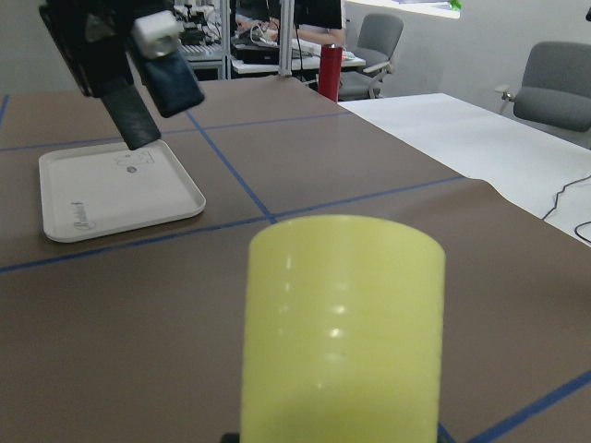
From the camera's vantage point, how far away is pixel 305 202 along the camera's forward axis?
0.69m

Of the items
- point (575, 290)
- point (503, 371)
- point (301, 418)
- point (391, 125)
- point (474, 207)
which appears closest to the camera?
point (301, 418)

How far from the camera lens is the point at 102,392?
0.38 metres

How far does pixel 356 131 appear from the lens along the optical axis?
0.99m

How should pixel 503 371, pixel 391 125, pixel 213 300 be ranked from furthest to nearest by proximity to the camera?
pixel 391 125 → pixel 213 300 → pixel 503 371

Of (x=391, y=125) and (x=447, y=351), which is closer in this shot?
(x=447, y=351)

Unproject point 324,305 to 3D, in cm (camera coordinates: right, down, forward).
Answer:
(0.8, 2.3, 11.7)

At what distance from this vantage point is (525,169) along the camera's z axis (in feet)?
3.66

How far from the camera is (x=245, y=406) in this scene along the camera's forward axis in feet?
0.42

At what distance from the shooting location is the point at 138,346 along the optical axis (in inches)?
16.80

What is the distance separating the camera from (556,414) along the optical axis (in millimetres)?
384

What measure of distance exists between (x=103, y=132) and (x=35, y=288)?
0.50m

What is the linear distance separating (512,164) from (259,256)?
117.5 centimetres

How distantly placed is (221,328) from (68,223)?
30.2 centimetres

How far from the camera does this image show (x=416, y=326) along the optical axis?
0.12m

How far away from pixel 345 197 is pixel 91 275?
0.40 m

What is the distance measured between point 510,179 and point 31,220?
1.02 m

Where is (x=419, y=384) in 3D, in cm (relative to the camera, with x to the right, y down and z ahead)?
(3.4, 4.6, 11.9)

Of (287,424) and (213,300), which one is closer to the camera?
(287,424)

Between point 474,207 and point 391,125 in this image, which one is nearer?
point 474,207

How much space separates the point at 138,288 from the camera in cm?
49.9

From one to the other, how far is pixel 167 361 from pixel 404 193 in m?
0.49

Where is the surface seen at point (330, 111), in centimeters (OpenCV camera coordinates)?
(8.7, -28.3, 110.9)
